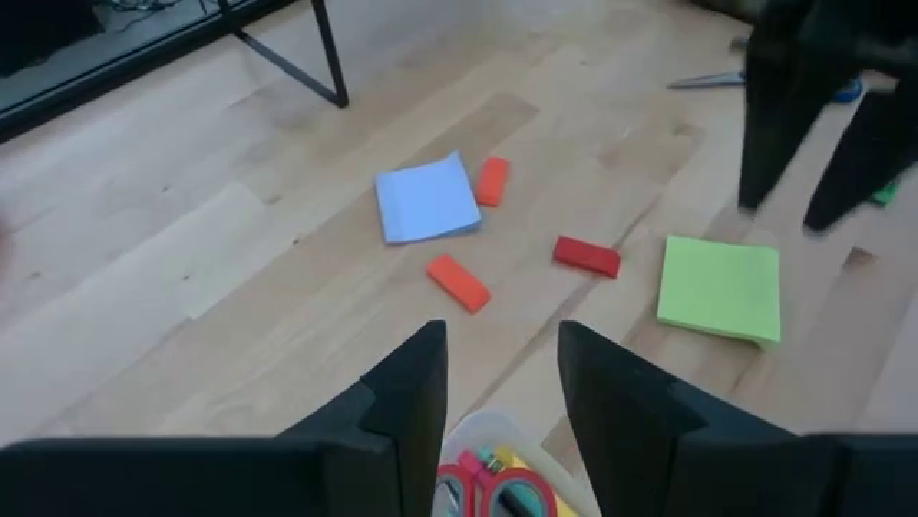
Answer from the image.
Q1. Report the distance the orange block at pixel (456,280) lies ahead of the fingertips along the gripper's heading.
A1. ~0.218 meters.

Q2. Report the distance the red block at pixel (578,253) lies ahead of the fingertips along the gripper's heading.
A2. ~0.236 meters.

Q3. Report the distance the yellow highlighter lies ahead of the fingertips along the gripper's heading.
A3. ~0.117 meters.

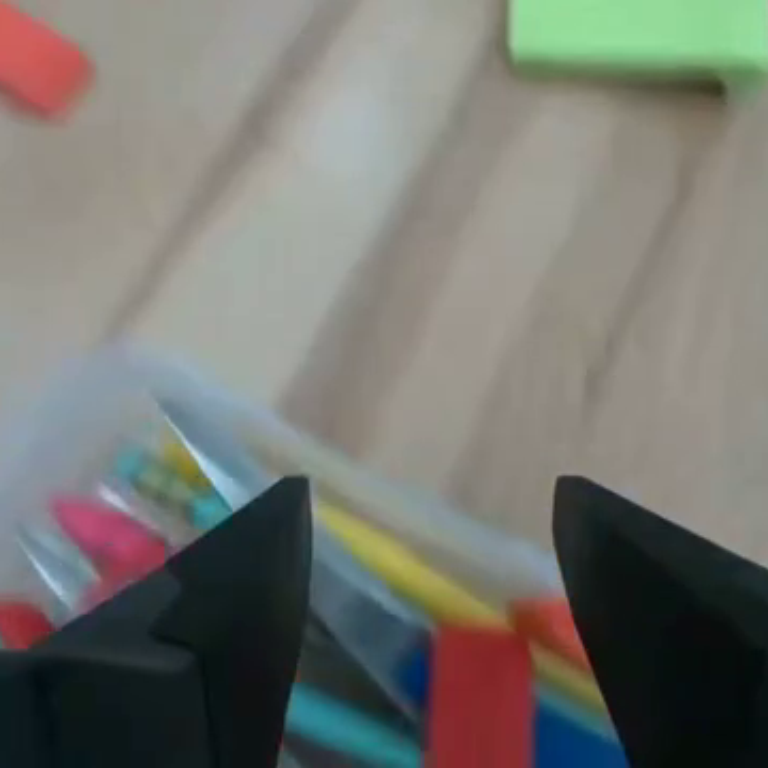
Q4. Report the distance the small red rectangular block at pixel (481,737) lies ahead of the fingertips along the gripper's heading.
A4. ~0.006 meters.

